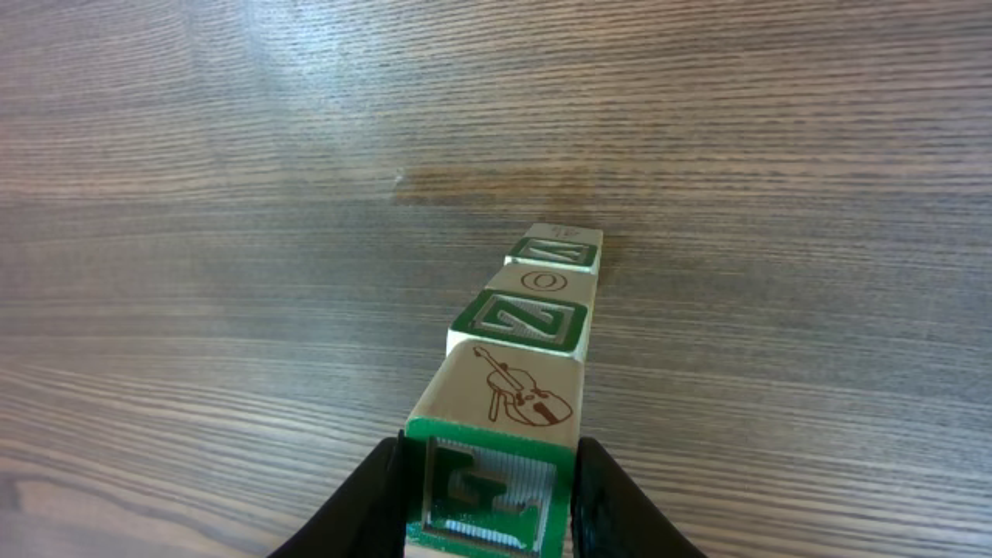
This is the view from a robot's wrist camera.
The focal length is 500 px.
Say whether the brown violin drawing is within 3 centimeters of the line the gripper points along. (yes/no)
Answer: Yes.
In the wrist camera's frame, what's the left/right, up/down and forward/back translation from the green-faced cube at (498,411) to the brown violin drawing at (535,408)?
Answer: 0.7 centimeters right, then 0.0 centimeters up, then 0.2 centimeters forward.
